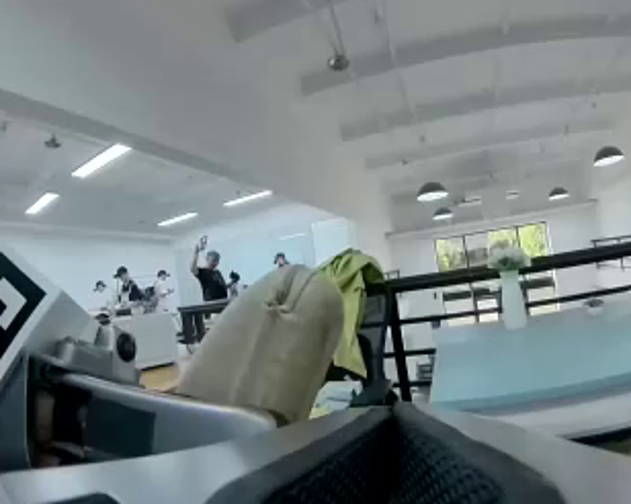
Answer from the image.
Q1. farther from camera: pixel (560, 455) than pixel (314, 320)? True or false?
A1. false

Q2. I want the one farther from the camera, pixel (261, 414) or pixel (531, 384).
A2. pixel (531, 384)

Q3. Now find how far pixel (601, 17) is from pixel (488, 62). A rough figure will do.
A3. 65 in

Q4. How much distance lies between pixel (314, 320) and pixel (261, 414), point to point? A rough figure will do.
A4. 2 in

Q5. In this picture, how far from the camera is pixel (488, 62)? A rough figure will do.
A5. 133 in

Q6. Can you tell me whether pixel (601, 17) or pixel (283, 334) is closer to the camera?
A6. pixel (283, 334)

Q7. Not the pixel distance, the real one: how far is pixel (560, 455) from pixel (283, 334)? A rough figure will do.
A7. 4 in

